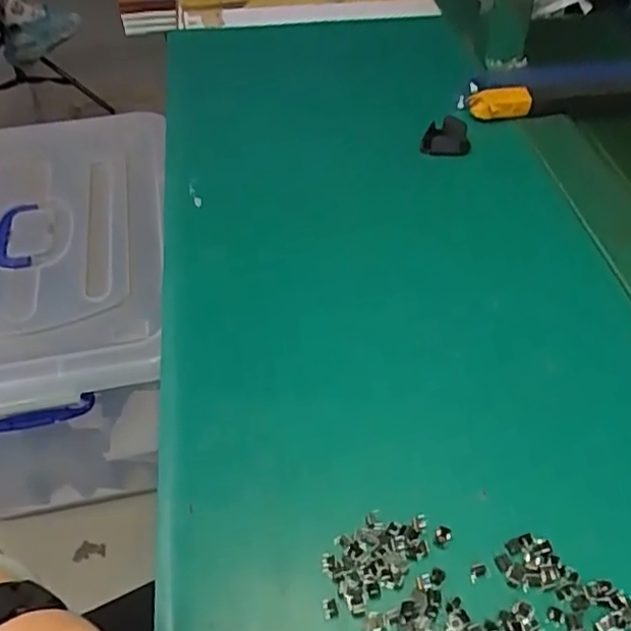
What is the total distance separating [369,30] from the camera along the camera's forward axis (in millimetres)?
727

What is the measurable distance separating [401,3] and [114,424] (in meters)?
0.749

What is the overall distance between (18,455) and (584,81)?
932 mm

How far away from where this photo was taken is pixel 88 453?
3.444 feet

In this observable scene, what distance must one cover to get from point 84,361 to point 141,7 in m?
0.443

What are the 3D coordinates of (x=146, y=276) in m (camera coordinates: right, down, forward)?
(-0.235, -0.054, 0.890)

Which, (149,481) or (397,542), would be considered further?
(149,481)

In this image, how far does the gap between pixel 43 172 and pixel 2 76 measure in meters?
0.886

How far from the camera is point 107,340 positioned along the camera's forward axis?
0.857 metres

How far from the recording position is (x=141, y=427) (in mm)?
1046

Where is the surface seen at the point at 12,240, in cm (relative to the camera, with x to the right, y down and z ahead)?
(-47.9, -11.8, 101.4)

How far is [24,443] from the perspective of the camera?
3.306 feet

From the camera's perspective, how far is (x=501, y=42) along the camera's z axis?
60.8cm

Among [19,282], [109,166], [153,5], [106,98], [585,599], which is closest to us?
[585,599]

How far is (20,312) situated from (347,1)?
604 mm

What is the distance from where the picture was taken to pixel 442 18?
2.341 feet

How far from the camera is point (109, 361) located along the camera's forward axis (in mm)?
839

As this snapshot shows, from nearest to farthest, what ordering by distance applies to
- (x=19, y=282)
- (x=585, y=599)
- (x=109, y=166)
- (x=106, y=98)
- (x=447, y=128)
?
(x=585, y=599)
(x=447, y=128)
(x=19, y=282)
(x=109, y=166)
(x=106, y=98)

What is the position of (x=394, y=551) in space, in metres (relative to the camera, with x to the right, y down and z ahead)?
(0.037, 0.112, 0.303)

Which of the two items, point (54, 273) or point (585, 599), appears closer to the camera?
point (585, 599)

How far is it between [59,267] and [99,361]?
0.220m

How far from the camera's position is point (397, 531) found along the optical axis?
30.9cm

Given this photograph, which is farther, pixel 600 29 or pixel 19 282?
pixel 19 282
